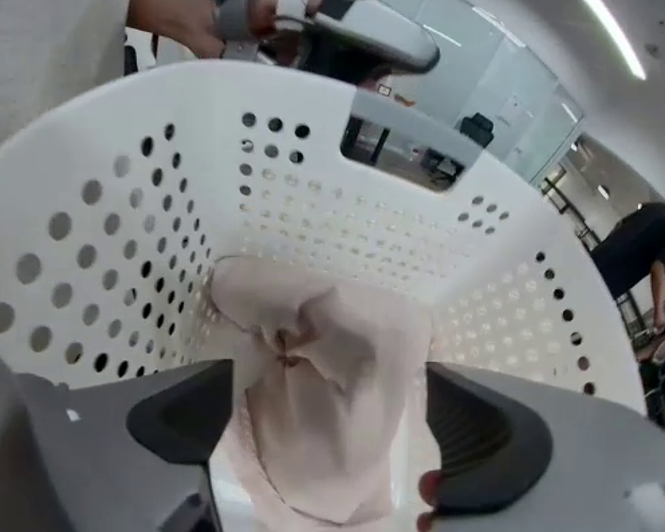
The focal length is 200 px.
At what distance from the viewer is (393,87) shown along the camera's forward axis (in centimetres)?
195.9

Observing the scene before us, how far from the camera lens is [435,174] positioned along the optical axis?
2.609m

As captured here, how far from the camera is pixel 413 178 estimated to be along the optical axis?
2312mm

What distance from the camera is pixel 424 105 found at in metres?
2.065

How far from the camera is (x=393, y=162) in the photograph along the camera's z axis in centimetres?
241.6

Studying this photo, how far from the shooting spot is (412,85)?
1.894 m

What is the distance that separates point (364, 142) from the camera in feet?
8.171
